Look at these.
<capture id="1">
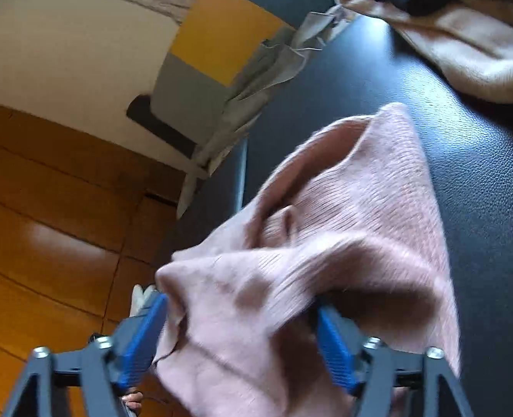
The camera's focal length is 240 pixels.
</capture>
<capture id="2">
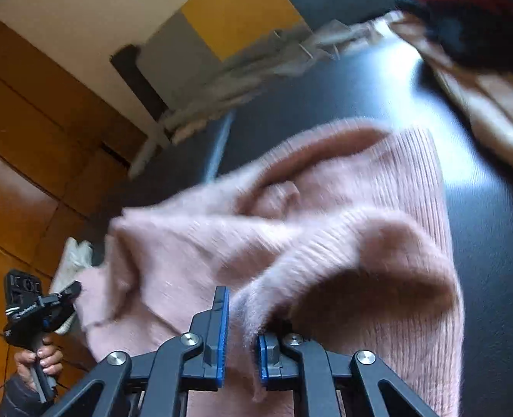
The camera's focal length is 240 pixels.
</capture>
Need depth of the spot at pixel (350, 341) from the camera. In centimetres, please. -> 9.4 cm
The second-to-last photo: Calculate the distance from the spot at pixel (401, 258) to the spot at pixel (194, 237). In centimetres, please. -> 41.7 cm
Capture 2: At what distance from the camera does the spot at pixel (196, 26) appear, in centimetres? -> 66.1 cm
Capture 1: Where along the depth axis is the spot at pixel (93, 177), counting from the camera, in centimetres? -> 111.1 cm
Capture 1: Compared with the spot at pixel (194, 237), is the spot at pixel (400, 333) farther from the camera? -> no
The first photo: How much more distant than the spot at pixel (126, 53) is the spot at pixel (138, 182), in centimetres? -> 45.1 cm
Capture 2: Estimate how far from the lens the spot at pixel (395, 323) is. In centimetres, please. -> 8.9 cm
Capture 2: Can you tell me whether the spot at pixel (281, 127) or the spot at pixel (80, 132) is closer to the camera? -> the spot at pixel (281, 127)
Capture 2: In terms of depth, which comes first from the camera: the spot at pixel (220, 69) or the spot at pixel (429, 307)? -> the spot at pixel (429, 307)
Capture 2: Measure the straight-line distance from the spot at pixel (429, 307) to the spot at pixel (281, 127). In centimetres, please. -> 23.9 cm
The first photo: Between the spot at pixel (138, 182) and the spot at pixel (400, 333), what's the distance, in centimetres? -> 143.3 cm
